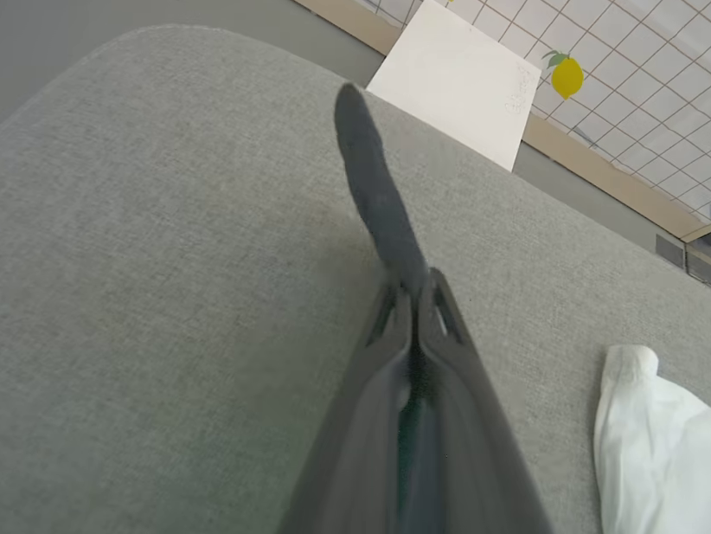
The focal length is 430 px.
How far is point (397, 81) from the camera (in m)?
0.577
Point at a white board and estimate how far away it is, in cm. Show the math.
Location: (457, 80)
Opposite edges: (396, 43), (527, 117)
Size in the image = sqrt((527 - 396)**2 + (117 - 43)**2) = 150 px
Real size ~ 21.9 cm
Distance = focal length * real size / size in the image = 430 * 21.9 / 150 = 62.8 cm
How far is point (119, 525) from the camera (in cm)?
13.8
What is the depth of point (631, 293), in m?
0.260
